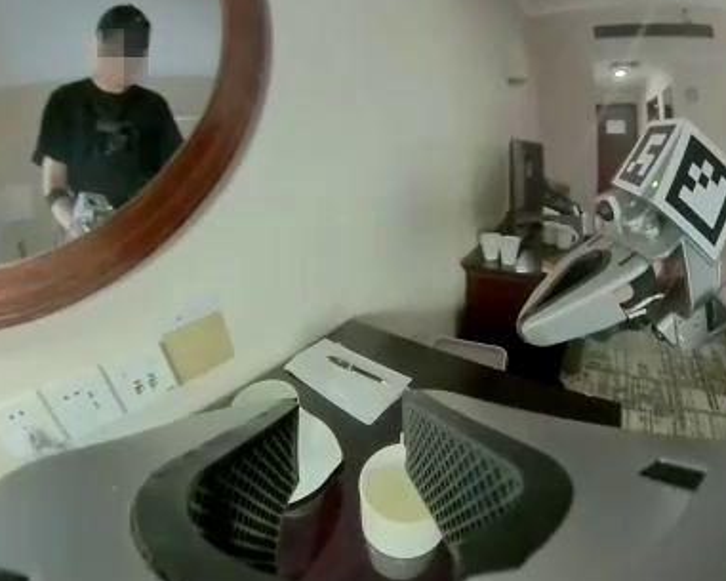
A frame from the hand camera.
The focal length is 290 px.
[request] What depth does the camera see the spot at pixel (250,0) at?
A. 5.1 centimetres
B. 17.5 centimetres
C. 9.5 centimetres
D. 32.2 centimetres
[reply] D
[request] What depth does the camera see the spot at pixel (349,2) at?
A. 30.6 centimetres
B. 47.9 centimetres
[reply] B
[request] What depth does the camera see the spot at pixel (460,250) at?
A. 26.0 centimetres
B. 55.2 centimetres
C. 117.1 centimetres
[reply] C
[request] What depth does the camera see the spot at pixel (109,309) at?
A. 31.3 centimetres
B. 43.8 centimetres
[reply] A
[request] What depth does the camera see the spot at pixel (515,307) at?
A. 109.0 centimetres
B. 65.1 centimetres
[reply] A
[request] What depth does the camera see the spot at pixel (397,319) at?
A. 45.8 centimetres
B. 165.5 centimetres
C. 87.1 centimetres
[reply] C
